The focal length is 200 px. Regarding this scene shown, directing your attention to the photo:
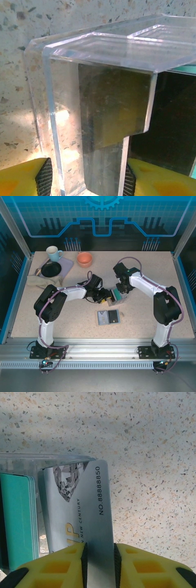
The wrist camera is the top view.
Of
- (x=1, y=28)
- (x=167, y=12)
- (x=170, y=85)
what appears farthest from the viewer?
(x=167, y=12)

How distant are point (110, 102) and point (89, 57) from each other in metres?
0.019

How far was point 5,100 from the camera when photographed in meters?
0.076

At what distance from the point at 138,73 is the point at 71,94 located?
3.5cm

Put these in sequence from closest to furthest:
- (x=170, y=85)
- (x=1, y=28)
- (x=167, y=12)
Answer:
(x=1, y=28)
(x=170, y=85)
(x=167, y=12)

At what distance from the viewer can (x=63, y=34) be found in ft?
0.275

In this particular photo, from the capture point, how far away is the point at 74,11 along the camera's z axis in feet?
0.273

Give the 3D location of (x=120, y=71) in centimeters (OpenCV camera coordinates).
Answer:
(0.7, -0.9, 6.7)

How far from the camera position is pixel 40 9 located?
0.237 feet

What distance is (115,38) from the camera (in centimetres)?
9.1

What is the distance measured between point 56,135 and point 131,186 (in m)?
0.047

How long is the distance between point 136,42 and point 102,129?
0.040 m

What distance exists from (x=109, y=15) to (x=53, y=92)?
0.047m

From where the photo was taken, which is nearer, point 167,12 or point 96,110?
point 96,110

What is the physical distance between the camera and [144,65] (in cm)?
6.4

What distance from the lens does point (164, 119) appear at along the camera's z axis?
95mm

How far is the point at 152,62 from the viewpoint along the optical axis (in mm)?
66

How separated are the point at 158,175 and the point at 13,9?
0.078 m

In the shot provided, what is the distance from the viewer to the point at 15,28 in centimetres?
6.8

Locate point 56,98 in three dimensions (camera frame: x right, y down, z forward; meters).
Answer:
(-0.020, 0.000, 0.092)

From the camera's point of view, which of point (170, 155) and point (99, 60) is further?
point (170, 155)

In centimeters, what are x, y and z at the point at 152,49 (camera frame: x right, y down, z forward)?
(2.1, -1.9, 7.7)

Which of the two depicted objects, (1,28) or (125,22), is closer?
(1,28)
